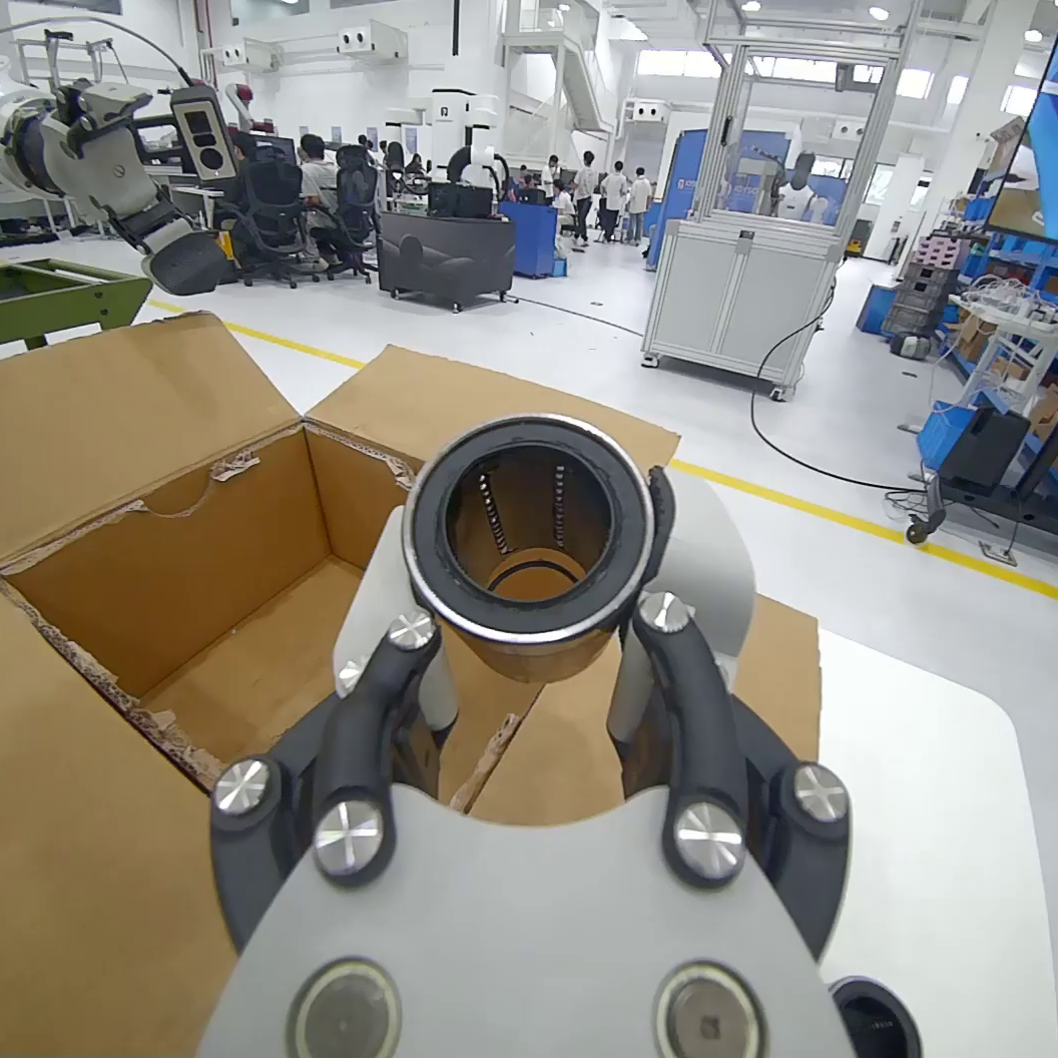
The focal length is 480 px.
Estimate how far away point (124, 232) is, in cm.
33.3
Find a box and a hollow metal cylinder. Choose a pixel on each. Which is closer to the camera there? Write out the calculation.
Box: pixel (177, 534), depth ≈ 33.8 cm
Hollow metal cylinder: pixel (529, 527), depth ≈ 12.2 cm
Compare the depths: 12.2 < 33.8
Closer to the camera: hollow metal cylinder
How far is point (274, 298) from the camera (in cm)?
354.7
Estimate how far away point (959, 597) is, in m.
1.481
